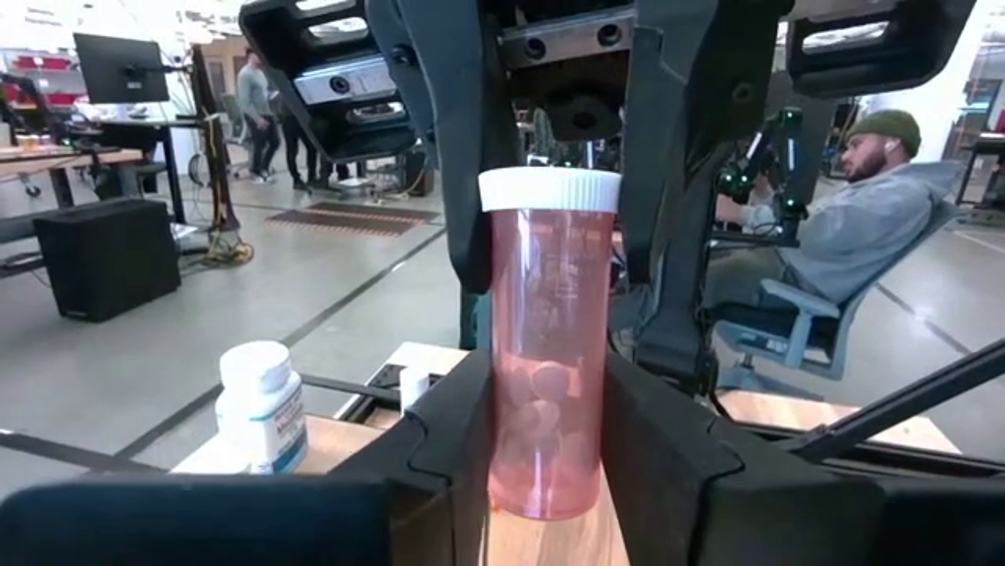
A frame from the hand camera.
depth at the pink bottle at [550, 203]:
8.9cm
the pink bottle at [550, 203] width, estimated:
2.1cm
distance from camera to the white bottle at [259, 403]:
31.1cm
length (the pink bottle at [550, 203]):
6.3cm
